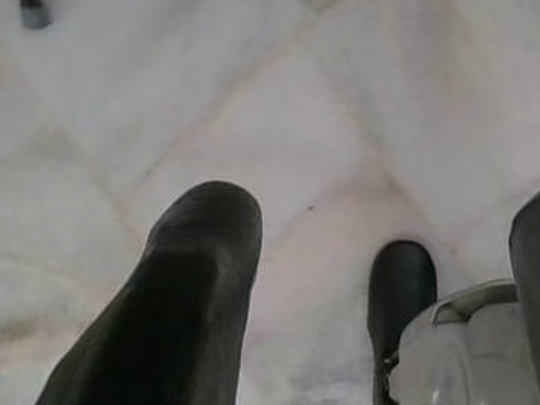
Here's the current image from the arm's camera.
1. What is the distance between the camera and the point at column 492, row 240? A rough figure will do.
592 millimetres
2. need distance the point at column 304, row 129 to the point at column 141, row 197
A rough figure will do.
179 millimetres
3. What's the camera's distance to the point at column 179, row 258? A rough figure will do.
78 millimetres
4. How far away does the point at column 244, row 299 sit from the point where this was shot? A rough figure will do.
95 millimetres
5. What's the as-the-crow-flies distance from the point at column 244, row 299 to the point at column 146, row 20? A rough figure will do.
590 millimetres
